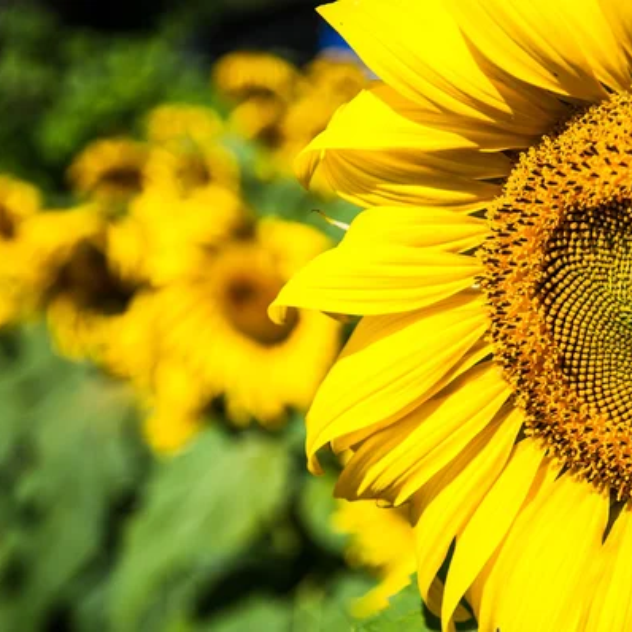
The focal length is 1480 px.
**Question:** How far away does the yellow petal near [407, 177] sit from the point where this was shot? Roughly is fine.
**Answer:** 18 inches

